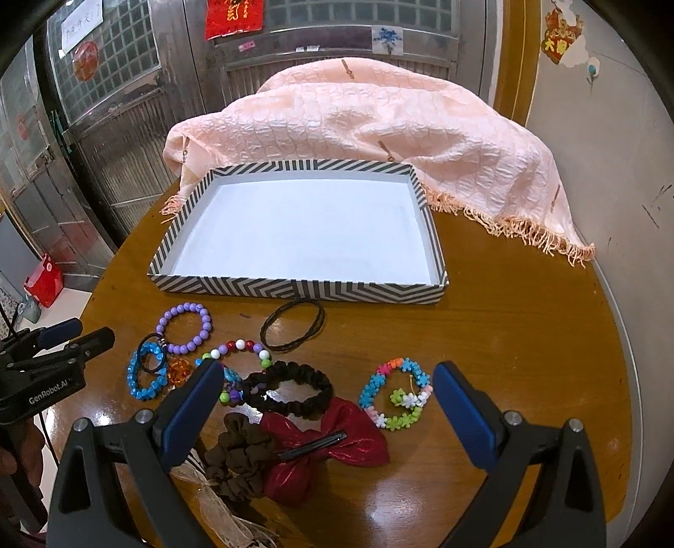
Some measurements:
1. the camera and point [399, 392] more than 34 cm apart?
no
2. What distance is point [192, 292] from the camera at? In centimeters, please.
27.2
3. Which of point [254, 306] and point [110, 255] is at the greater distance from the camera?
point [110, 255]
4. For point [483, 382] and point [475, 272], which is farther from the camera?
point [475, 272]
